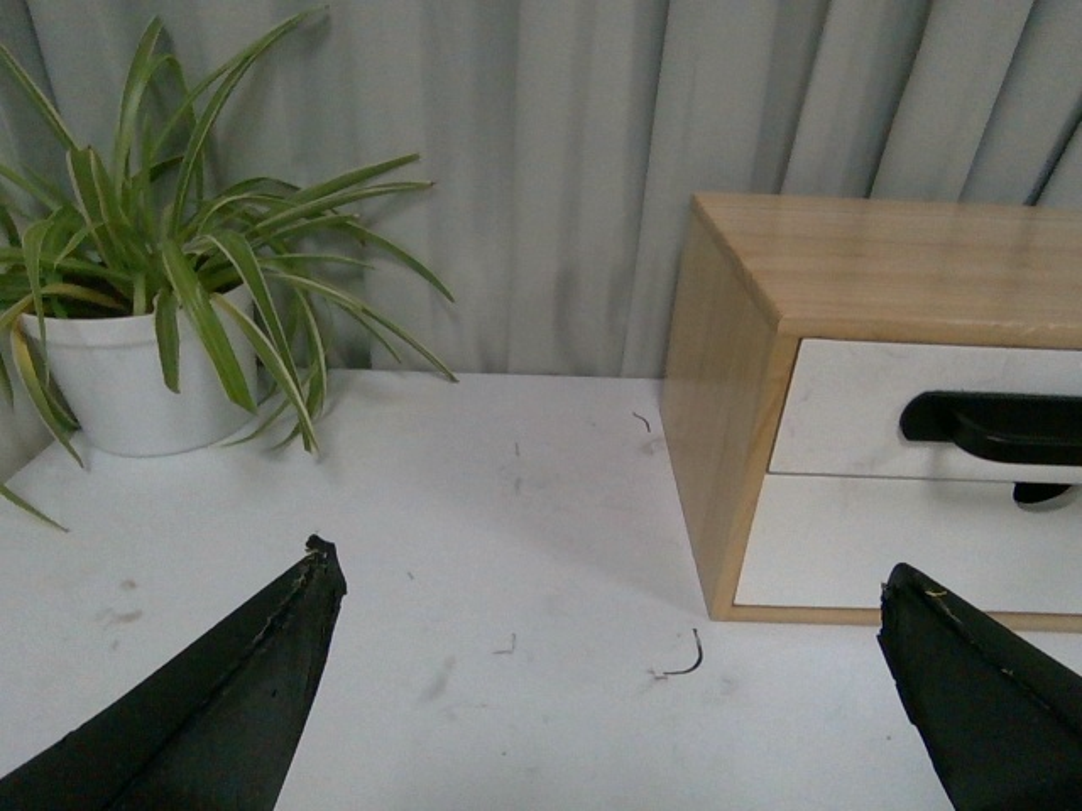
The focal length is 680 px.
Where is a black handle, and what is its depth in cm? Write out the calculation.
Position in the image: (1023, 429)
Opposite edges: (989, 458), (992, 394)
Span in pixels = √((992 − 989)² + (458 − 394)²) = 64 px
True span ≈ 3.3 cm
Distance = focal length × true span / span in pixels = 680 × 3.3 / 64 = 35.1 cm
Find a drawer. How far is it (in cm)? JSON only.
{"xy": [851, 387], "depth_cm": 33.3}
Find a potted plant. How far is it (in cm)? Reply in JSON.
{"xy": [132, 240], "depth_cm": 50.9}
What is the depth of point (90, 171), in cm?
48.0
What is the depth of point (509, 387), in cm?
69.0
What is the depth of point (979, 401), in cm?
33.6
